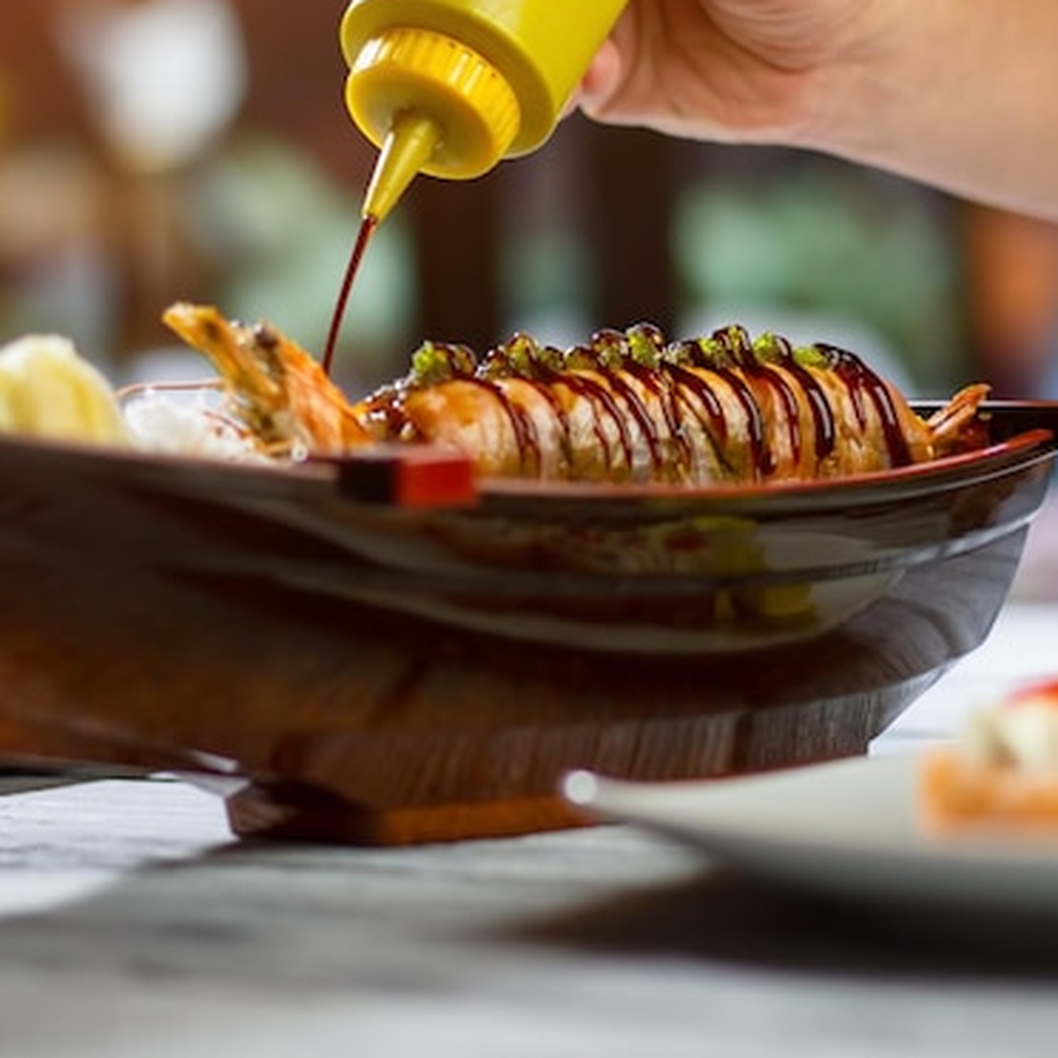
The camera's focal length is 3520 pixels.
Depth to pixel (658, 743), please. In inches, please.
30.1 in
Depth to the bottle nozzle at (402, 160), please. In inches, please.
33.6 in
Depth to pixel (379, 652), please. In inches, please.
28.3 in
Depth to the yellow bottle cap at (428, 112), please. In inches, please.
33.8 in
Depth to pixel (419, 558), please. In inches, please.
27.8 in
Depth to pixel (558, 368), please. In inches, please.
31.9 in
